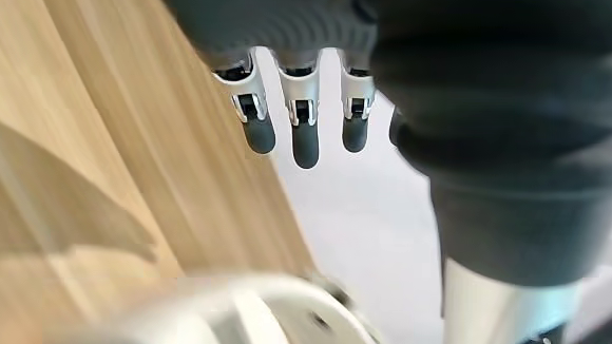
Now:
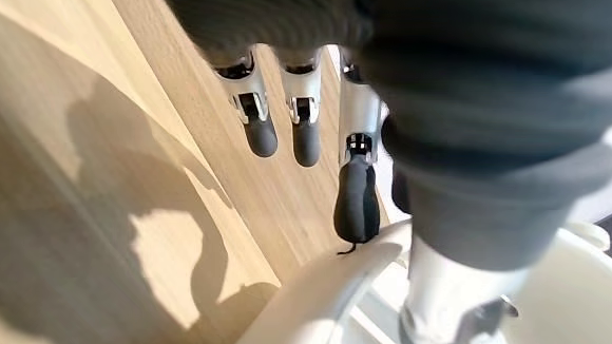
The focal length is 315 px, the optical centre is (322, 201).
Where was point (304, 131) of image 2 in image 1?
on the gripper
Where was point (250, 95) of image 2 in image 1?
on the gripper
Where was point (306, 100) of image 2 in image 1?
on the gripper
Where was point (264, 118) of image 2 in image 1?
on the gripper
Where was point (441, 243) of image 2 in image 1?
on the gripper
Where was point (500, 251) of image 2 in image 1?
on the gripper
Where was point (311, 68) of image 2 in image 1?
on the gripper
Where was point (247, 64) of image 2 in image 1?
on the gripper
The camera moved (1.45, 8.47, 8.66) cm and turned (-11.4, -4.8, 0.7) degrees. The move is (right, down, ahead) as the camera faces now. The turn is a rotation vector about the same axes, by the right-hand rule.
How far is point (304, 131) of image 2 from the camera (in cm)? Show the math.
Same point in image 1: it moves with the camera, so can't triangulate
Depth ≈ 17.6 cm
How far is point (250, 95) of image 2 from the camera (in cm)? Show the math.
Same point in image 1: it moves with the camera, so can't triangulate
Depth ≈ 15.1 cm
